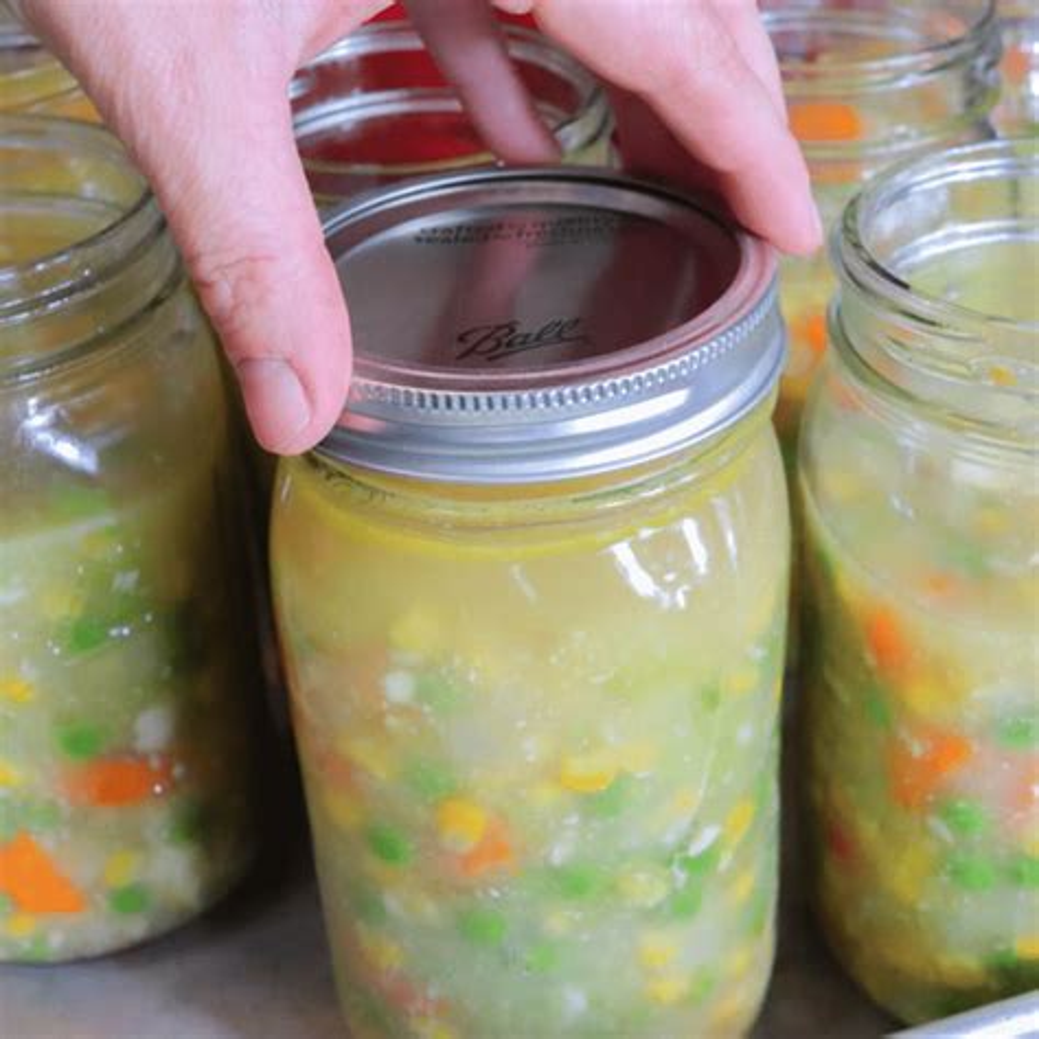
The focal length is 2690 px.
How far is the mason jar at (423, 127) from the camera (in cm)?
62.7
